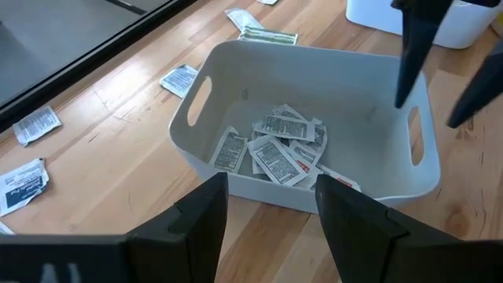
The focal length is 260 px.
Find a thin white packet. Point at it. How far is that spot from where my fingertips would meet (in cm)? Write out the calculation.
Where the fingertips would meet: at (276, 188), depth ≈ 11.0 cm
Thin white packet: at (225, 160), depth ≈ 27.1 cm
Forward = object depth - fingertip depth = 27.1 - 11.0 = 16.1 cm
Right of the fingertips ≈ -3.9 cm
Down from the fingertips ≈ -0.1 cm
Straight-line distance = √(forward² + right² + down²) = √(16.1² + (-3.9)² + (-0.1)²) = 16.6 cm
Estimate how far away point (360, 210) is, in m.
0.074
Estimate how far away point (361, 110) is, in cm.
28.7
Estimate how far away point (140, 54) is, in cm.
38.8
